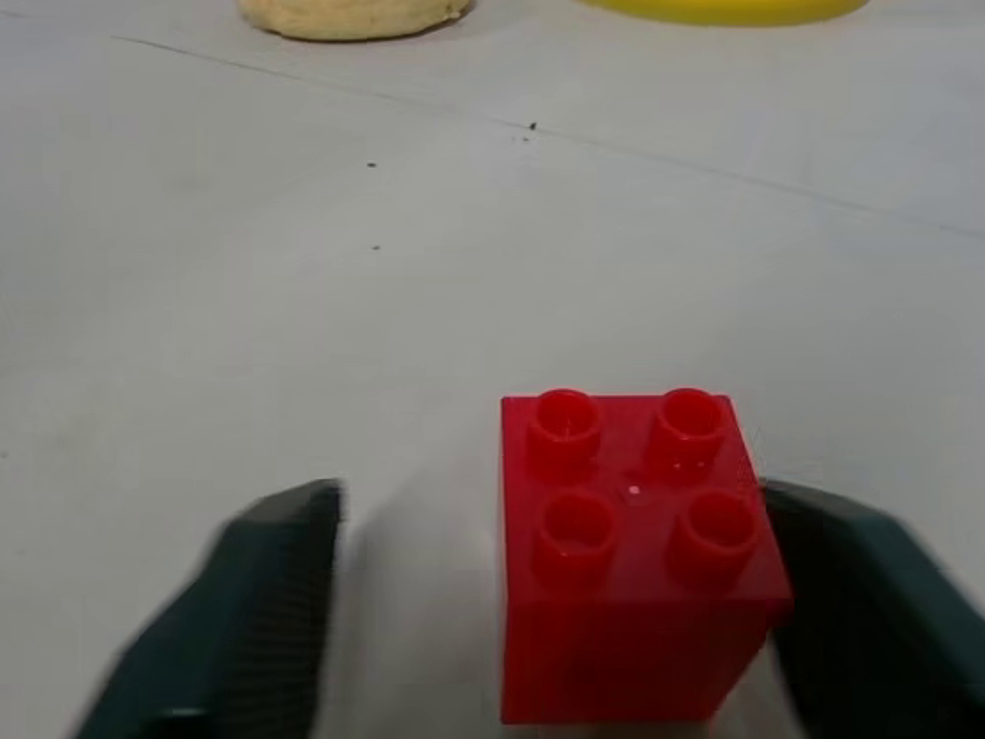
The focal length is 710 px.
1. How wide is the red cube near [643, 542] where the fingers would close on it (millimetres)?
30 millimetres
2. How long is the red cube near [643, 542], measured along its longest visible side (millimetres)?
44 millimetres
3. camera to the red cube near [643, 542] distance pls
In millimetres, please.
79 millimetres
